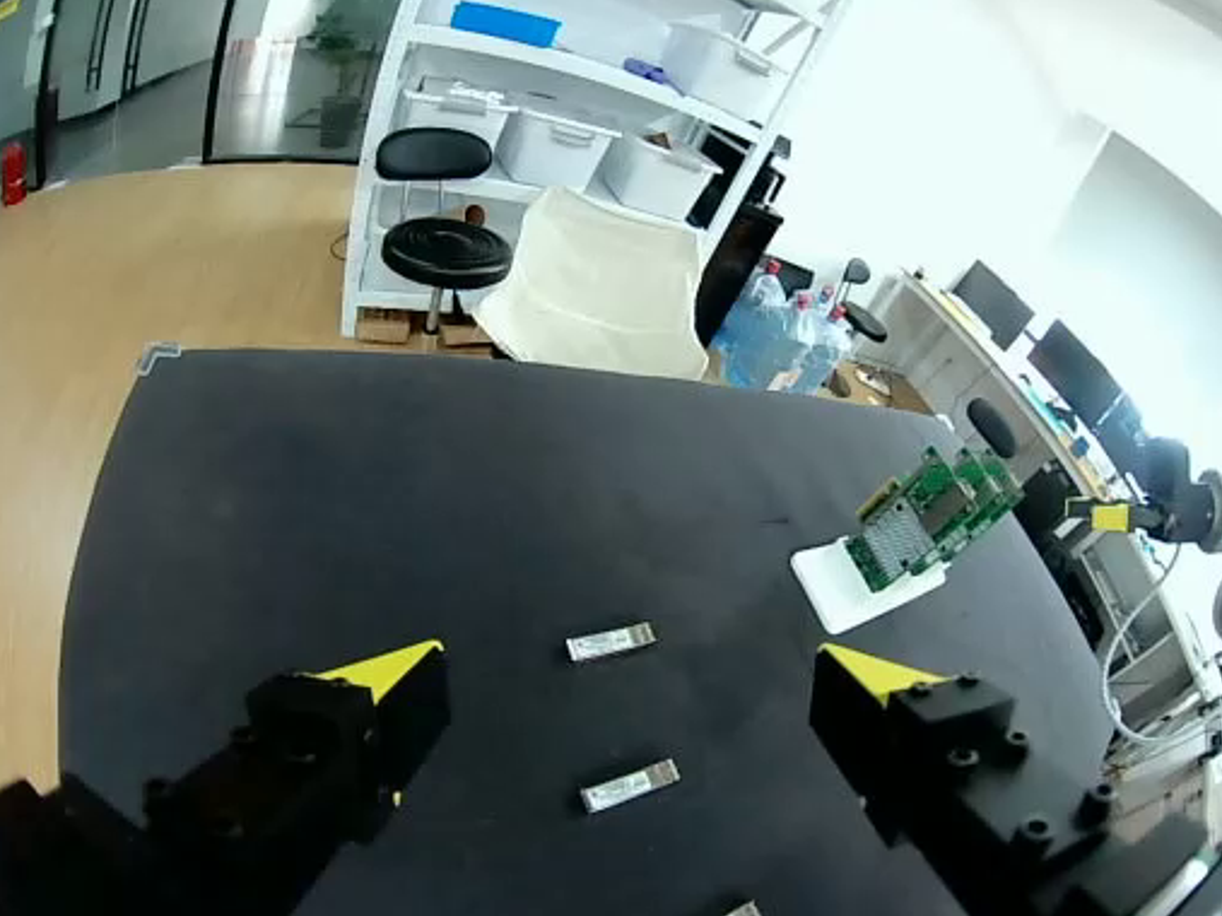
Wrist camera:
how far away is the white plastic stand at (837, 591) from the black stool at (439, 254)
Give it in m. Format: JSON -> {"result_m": 1.021}
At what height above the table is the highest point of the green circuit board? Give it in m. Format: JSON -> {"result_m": 0.150}
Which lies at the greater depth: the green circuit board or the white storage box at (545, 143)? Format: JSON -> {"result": "white storage box"}
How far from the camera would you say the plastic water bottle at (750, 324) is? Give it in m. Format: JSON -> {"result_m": 2.079}
